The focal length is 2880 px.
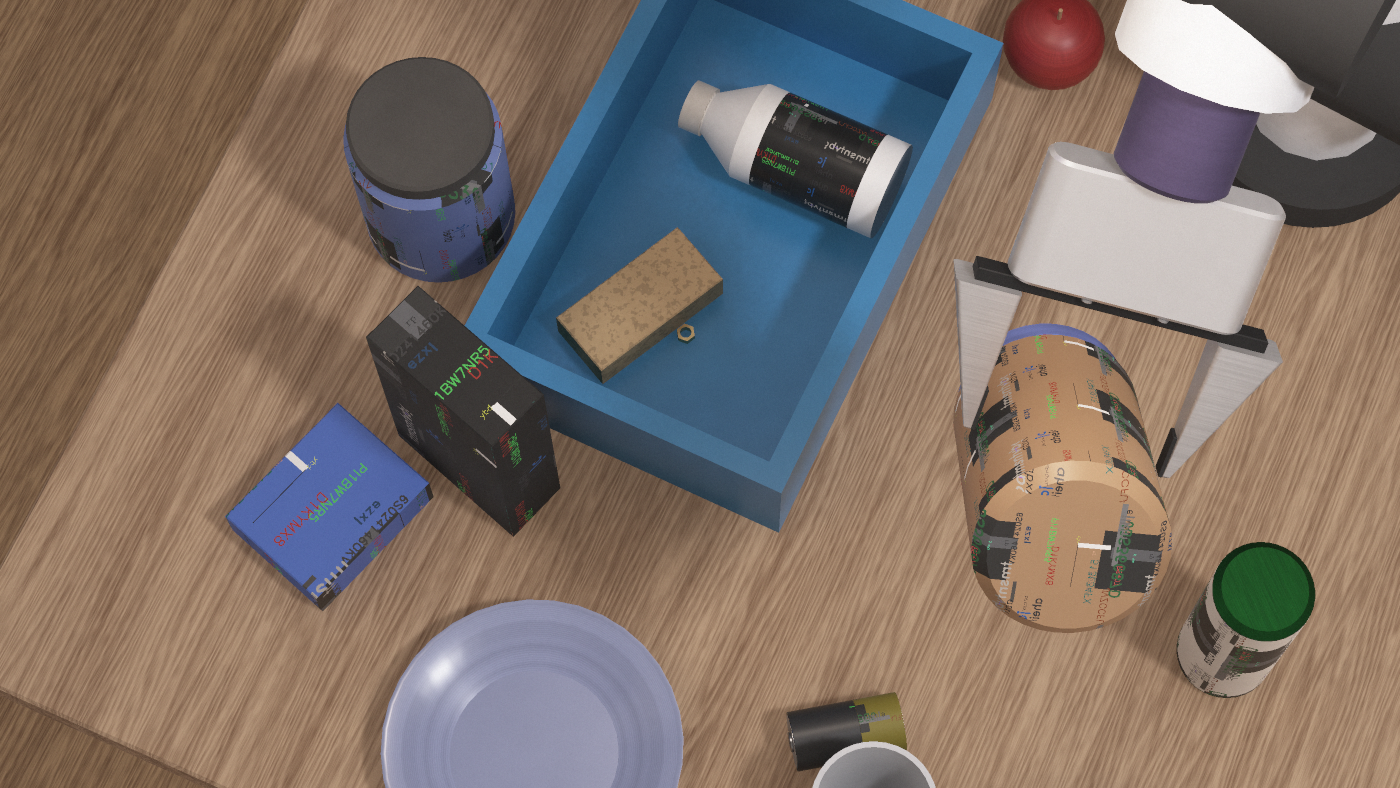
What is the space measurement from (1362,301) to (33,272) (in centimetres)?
128.9

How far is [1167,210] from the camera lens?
1196mm

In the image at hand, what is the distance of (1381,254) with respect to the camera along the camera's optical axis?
1691 millimetres

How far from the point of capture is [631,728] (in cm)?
159.2

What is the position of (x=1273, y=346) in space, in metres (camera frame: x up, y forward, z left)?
(0.020, 1.244, -0.247)

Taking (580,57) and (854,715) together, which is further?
(580,57)

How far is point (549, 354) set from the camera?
5.482ft

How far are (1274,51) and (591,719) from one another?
63.1cm

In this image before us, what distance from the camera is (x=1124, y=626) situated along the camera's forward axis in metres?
1.617

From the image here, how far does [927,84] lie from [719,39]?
12.9 cm

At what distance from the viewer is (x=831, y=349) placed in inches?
62.75

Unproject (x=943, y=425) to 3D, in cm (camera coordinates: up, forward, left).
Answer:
(-1.8, 165.8, -14.0)

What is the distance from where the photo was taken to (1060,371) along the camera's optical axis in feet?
4.144

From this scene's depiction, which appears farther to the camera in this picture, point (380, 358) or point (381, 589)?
point (381, 589)

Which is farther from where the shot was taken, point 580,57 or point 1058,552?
point 580,57

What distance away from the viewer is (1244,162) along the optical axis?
5.488ft

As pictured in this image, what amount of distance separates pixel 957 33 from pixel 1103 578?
1.739 ft
